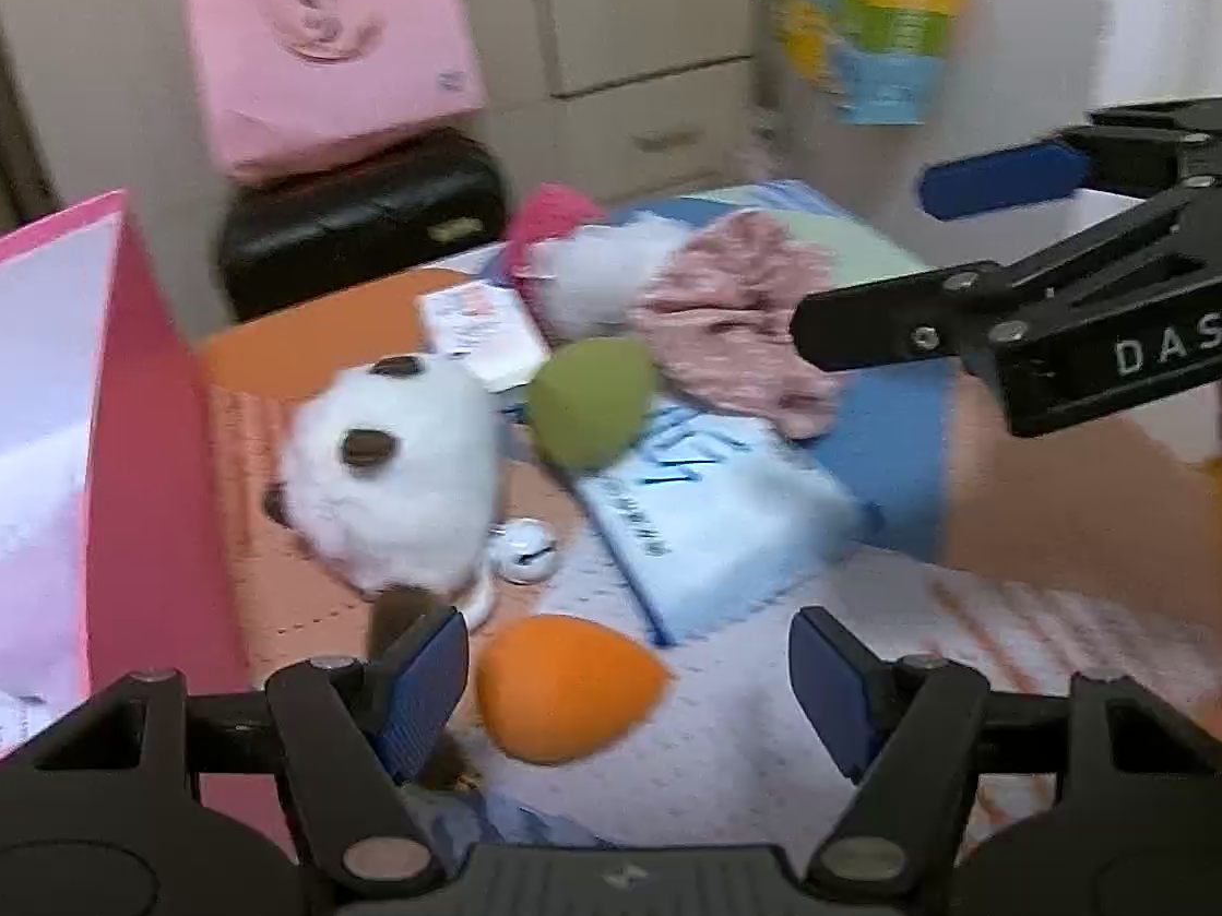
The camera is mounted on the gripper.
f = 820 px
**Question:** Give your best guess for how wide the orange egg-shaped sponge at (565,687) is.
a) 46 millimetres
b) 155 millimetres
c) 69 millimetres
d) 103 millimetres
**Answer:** a) 46 millimetres

